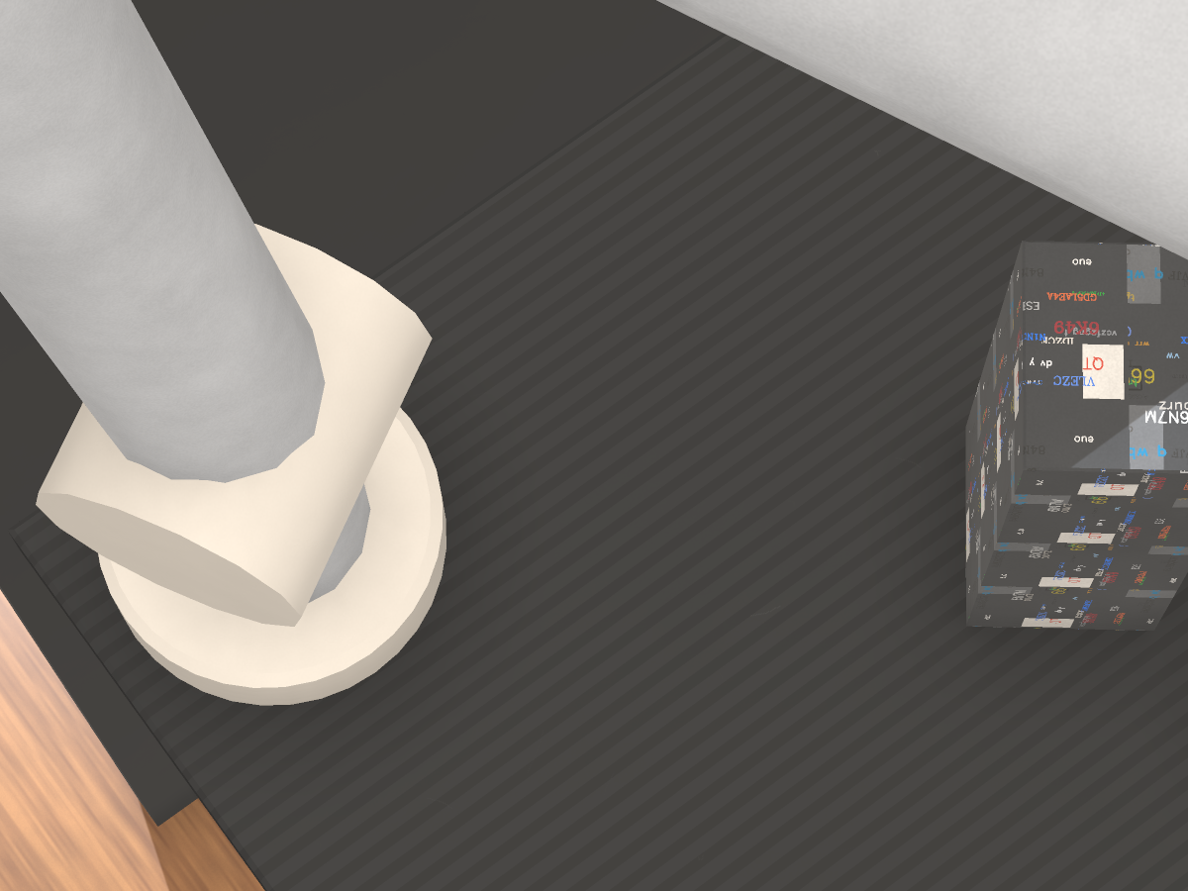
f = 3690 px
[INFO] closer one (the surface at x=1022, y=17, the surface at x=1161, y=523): the surface at x=1022, y=17
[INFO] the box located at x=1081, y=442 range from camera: 109.4cm
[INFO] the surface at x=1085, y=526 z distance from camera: 115.0cm
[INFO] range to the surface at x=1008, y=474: 113.9cm
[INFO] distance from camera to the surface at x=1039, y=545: 117.4cm
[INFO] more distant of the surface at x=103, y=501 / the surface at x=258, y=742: the surface at x=258, y=742
